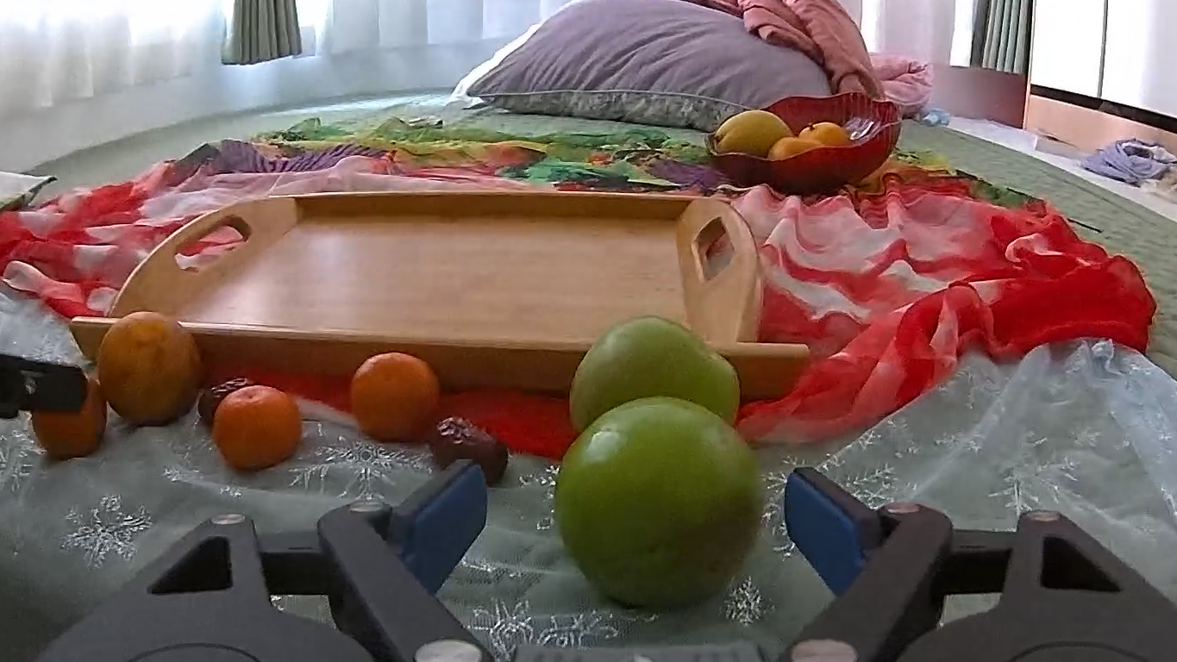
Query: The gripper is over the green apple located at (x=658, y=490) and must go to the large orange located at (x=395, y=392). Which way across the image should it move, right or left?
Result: left
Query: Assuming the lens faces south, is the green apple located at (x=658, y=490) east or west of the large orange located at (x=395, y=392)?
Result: west
